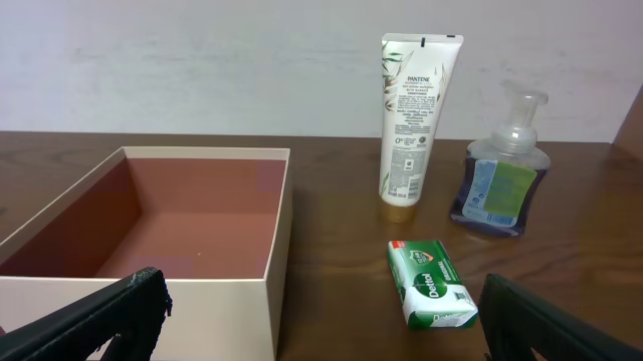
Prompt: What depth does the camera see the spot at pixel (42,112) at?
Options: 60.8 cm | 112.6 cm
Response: 60.8 cm

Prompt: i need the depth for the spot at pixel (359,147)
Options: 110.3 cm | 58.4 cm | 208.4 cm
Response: 58.4 cm

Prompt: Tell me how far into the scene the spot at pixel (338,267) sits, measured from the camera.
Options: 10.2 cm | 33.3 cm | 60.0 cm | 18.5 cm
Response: 33.3 cm

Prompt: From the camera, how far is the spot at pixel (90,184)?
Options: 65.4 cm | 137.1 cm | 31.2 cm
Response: 31.2 cm

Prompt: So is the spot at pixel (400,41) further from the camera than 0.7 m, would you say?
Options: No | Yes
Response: No

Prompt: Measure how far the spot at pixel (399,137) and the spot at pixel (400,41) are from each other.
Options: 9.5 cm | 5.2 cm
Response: 9.5 cm

